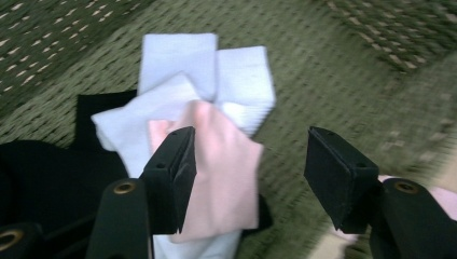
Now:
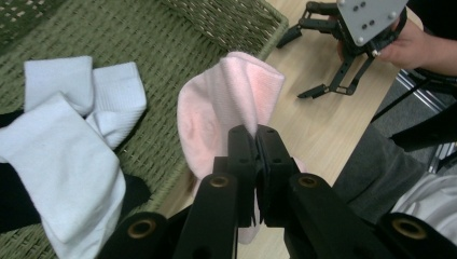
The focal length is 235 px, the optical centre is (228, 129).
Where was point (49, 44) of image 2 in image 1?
[168, 19]
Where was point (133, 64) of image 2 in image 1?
[261, 48]
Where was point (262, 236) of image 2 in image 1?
out of view
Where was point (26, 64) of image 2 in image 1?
[146, 37]
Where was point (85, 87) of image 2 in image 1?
[208, 71]
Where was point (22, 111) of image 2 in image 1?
[135, 91]
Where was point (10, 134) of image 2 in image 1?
[124, 116]
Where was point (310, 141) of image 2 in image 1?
out of view
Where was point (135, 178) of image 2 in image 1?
hidden
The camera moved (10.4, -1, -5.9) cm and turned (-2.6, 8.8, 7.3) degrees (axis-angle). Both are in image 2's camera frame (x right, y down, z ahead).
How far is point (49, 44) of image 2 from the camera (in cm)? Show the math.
Match in image 1: (168, 19)
Lens distortion: small
Corrected for the turn = (168, 19) rotated by (2.6, -8.8, -7.3) degrees = (110, 10)
Disparity in x = 110 − 49 = 61 px
Pixels from centre = 110 − 228 = -118 px
Depth = (focal length × move right − pixels from centre × move ahead) ÷ disparity = (235 × 10.4 − (-118) × (-5.9)) ÷ 61 = (2444 − 696.2) ÷ 61 = 1747.8 ÷ 61 = 28.7 cm
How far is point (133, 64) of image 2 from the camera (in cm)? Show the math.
Match in image 1: (261, 48)
Lens distortion: small
Corrected for the turn = (261, 48) rotated by (2.6, -8.8, -7.3) degrees = (214, 35)
Disparity in x = 214 − 133 = 81 px
Pixels from centre = 214 − 228 = -14 px
Depth = (focal length × move right − pixels from centre × move ahead) ÷ disparity = (235 × 10.4 − (-14) × (-5.9)) ÷ 81 = (2444 − 82.6) ÷ 81 = 2361.4 ÷ 81 = 29.2 cm
